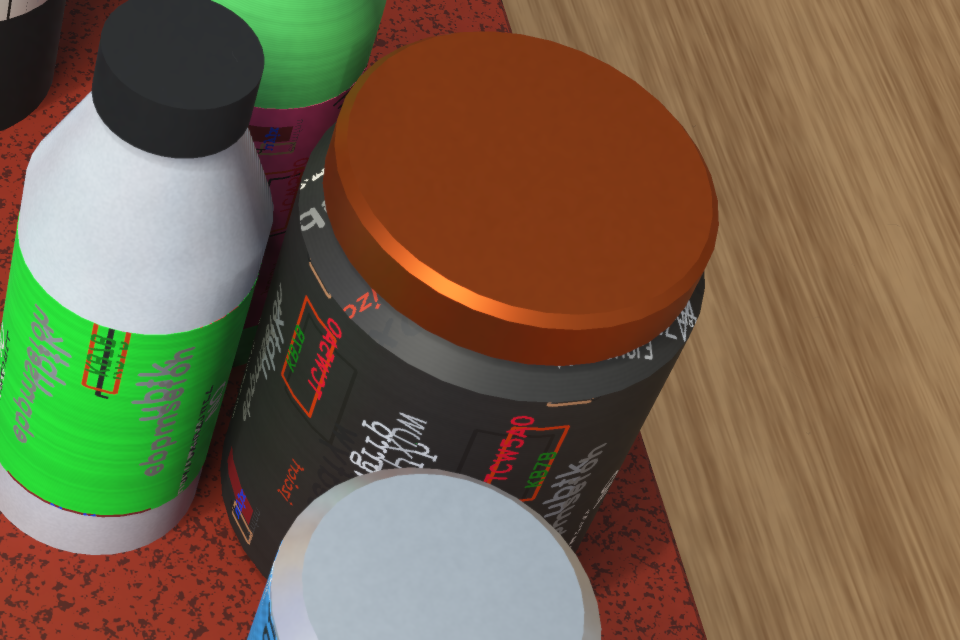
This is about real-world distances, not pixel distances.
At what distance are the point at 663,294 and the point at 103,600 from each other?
147 millimetres

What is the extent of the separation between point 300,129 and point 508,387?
8.4 cm

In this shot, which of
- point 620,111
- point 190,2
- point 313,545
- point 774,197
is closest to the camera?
point 313,545

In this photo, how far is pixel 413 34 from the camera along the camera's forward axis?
62.7 cm

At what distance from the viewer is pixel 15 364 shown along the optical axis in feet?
1.513

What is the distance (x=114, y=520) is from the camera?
0.487 m

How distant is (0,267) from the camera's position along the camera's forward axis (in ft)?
1.768

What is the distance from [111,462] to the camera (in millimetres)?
469

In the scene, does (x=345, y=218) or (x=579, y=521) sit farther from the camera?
(x=579, y=521)

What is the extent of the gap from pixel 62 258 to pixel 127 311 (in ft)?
0.052

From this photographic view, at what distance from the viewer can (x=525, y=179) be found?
43.6cm

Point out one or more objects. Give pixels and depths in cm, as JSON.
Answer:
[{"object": "bottle", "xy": [132, 280], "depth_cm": 42.6}]

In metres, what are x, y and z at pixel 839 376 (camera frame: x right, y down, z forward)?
(0.238, 0.037, 1.500)

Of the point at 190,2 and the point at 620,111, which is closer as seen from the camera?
the point at 190,2

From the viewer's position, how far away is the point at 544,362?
424 millimetres

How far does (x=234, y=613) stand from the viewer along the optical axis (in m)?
0.496

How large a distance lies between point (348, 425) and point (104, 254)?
6.0cm

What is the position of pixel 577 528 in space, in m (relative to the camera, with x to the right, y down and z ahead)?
(0.021, 0.045, 0.484)
